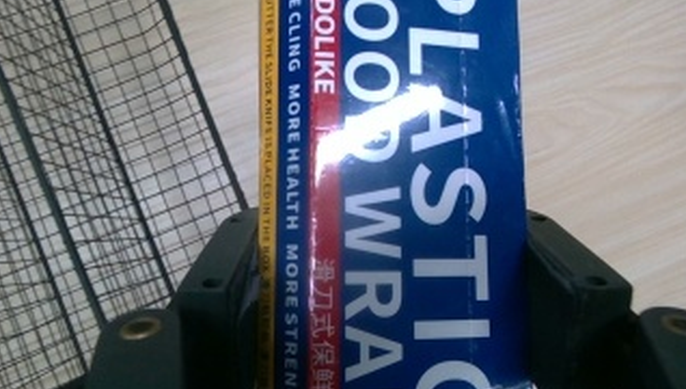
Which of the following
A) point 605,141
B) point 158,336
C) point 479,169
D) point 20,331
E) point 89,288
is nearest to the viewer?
point 158,336

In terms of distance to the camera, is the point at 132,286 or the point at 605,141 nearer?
the point at 132,286

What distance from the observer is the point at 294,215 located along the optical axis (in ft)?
0.27

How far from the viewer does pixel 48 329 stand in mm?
321

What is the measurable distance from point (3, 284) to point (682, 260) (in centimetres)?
51.6

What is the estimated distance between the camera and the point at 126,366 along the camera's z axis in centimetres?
5.8

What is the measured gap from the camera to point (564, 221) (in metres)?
0.37

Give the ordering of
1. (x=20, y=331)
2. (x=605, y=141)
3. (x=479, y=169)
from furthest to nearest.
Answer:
(x=605, y=141) → (x=20, y=331) → (x=479, y=169)

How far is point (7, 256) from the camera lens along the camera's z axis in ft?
1.06

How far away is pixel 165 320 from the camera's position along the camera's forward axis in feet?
0.22

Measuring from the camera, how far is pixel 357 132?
0.09 m

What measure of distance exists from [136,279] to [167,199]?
0.06 m

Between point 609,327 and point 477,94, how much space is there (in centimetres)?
4.7

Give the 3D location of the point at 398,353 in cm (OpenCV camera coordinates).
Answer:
(0.9, 2.7, 7.9)

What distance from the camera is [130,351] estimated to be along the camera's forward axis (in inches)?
2.39

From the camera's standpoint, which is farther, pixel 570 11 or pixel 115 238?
pixel 570 11

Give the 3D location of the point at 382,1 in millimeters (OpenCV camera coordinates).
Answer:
(8, -37, 90)

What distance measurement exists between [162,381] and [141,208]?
30.3 cm

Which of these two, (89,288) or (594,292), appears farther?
(89,288)

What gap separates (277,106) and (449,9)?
39 mm

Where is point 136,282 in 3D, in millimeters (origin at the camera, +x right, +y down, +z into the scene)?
(-146, 62, 327)

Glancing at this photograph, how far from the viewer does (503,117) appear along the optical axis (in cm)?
9.1
